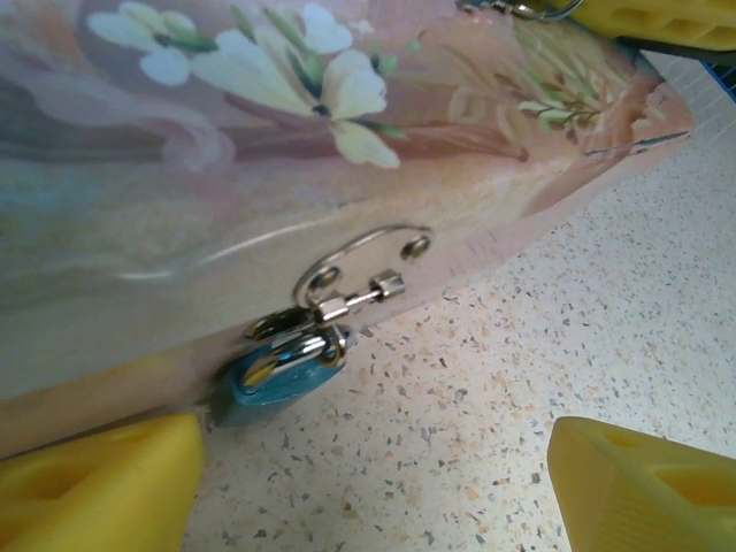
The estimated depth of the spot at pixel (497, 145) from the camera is 72 mm.
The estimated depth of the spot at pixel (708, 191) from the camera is 336 mm.
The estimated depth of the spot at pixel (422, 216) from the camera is 63 mm.
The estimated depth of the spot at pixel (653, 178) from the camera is 303 mm.
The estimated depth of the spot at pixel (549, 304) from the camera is 192 mm.
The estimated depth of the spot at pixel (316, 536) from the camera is 111 mm.
